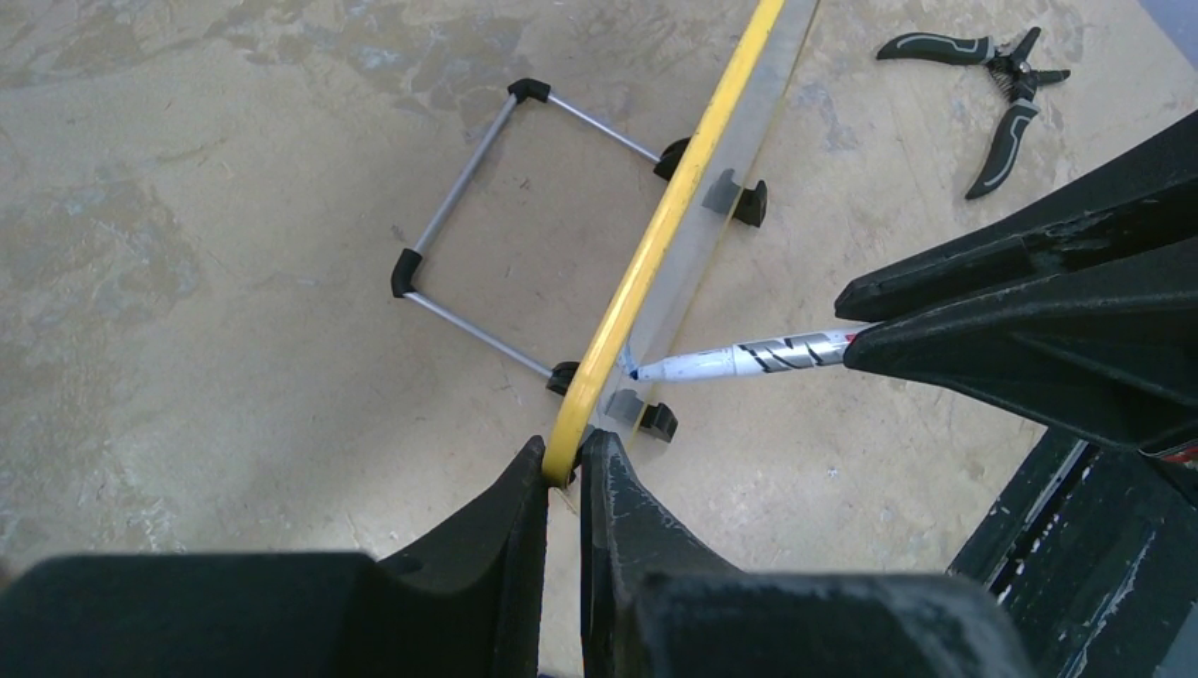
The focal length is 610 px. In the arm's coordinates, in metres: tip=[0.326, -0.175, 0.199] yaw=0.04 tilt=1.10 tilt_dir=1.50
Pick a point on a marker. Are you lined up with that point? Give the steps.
Marker: pixel (813, 349)
Spot straight below the gripper: (575, 443)
Offset right in the picture ≈ 0.064 m
Offset up in the picture ≈ 0.025 m
Picture right, in the arm's axes = (cos(yaw), sin(yaw)) = (cos(0.04), sin(0.04)) = (0.999, 0.040)
Picture up, in the arm's axes = (-sin(yaw), cos(yaw)) = (-0.040, 0.999)
Move = offset right × picture right + offset up × picture up = 0.064 × (0.999, 0.040) + 0.025 × (-0.040, 0.999) = (0.063, 0.028) m
New position = tip + move = (0.326, -0.175) + (0.063, 0.028) = (0.389, -0.147) m
Length of the move = √(0.063² + 0.028²) = 0.069 m
Lined up (within 0.02 m)? 0.069 ≥ 0.02, so no
